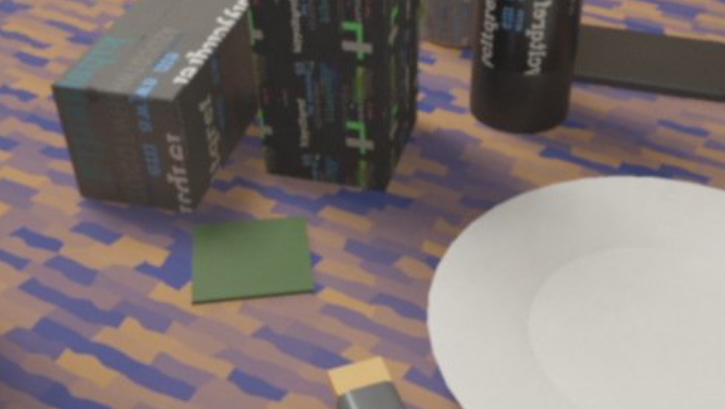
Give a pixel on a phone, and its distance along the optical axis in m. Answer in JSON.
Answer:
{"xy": [655, 63], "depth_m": 0.581}

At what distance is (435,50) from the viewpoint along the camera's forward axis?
61.6 centimetres

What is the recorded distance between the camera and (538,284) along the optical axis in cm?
42.6

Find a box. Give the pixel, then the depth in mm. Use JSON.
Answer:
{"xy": [162, 96], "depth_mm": 441}

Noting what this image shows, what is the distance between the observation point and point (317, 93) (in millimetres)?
466

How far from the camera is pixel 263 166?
514mm

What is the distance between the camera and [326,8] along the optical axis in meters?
0.44

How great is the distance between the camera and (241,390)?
15.20 inches

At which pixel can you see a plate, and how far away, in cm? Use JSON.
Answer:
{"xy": [680, 354], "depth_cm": 39.0}

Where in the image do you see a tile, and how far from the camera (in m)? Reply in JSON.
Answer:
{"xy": [250, 260], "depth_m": 0.448}

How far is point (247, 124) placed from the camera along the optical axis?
0.54 m
